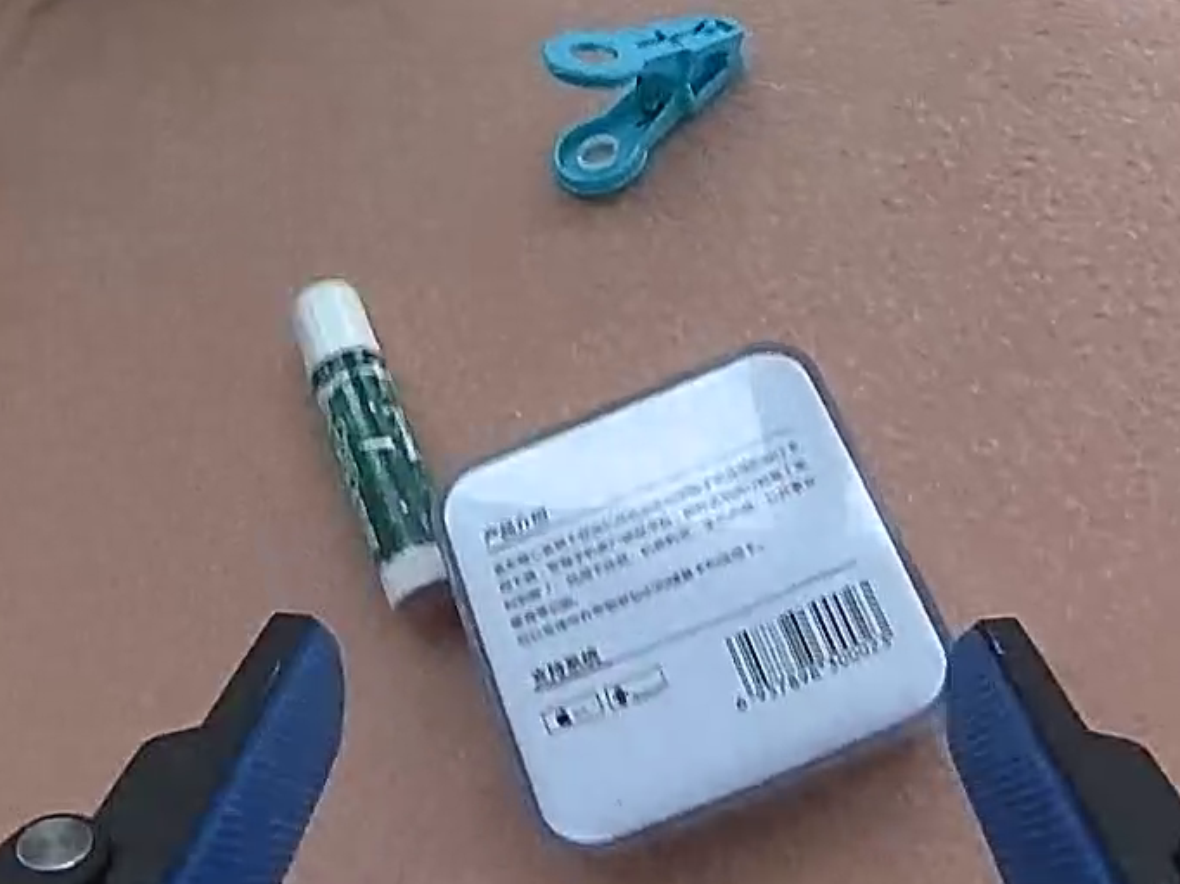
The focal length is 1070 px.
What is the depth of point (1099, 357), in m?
0.196
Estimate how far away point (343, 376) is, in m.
0.202
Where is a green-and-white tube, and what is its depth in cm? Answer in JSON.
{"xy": [352, 381], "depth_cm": 20.1}
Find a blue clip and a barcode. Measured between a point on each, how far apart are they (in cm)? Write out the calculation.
Blue clip: at (668, 70), depth: about 22.5 cm
Barcode: at (831, 632), depth: about 15.4 cm
Offset across the image: about 10.5 cm
Depth offset = 22.5 - 15.4 = 7.1 cm
Straight-line distance = sqrt(offset across the image^2 + depth offset^2) = sqrt(10.5^2 + 7.1^2) = 12.7 cm
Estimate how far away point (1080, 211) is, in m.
0.211
